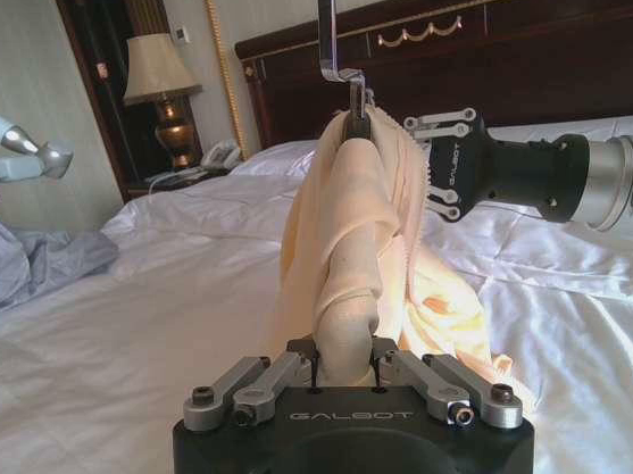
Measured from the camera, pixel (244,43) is 224.0 cm away.
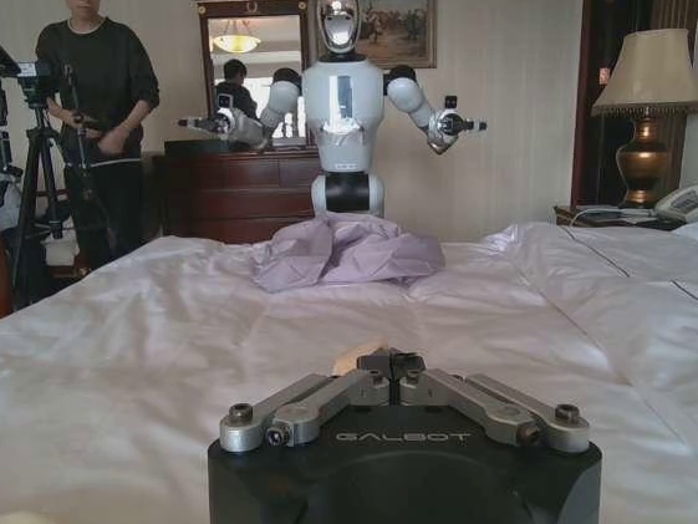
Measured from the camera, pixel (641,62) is 192.0 cm away.
